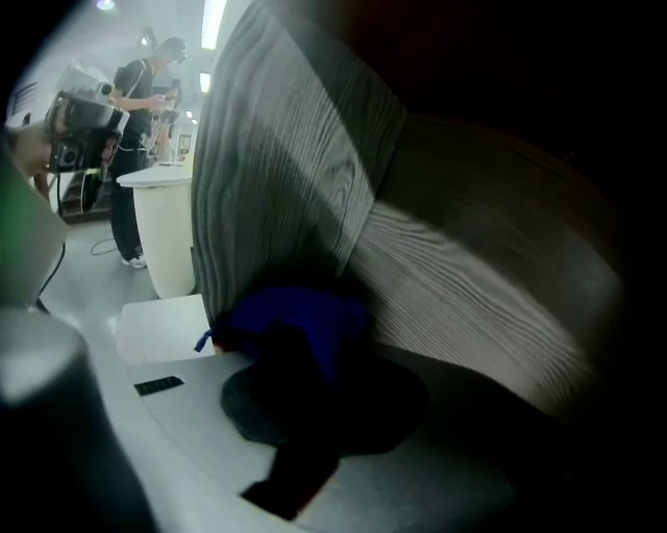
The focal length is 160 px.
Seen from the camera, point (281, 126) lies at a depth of 6.4 cm.
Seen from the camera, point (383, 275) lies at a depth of 13.8 cm.
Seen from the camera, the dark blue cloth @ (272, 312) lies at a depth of 10.0 cm.
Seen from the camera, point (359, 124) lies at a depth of 8.3 cm.
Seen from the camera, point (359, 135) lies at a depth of 8.9 cm.
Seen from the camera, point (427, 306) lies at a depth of 11.0 cm.
